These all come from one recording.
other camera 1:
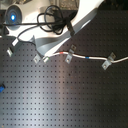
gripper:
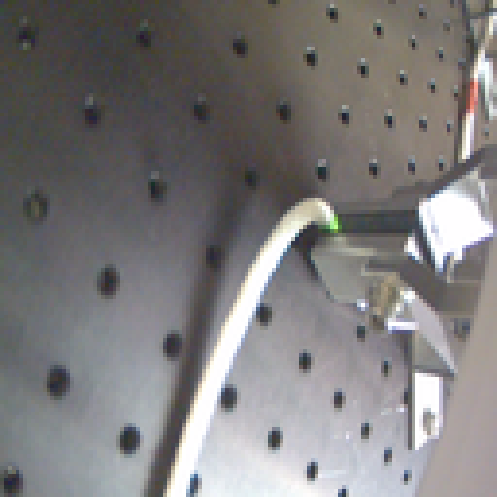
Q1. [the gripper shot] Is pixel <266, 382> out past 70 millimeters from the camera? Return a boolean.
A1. true

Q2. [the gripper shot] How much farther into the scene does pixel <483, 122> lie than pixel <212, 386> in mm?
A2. about 149 millimeters

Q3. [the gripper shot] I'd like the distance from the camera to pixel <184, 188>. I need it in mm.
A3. about 121 millimeters

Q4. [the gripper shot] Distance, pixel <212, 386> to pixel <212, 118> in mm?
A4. about 61 millimeters

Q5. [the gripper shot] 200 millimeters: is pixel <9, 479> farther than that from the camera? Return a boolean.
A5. false

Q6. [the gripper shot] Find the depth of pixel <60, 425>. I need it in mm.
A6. about 97 millimeters

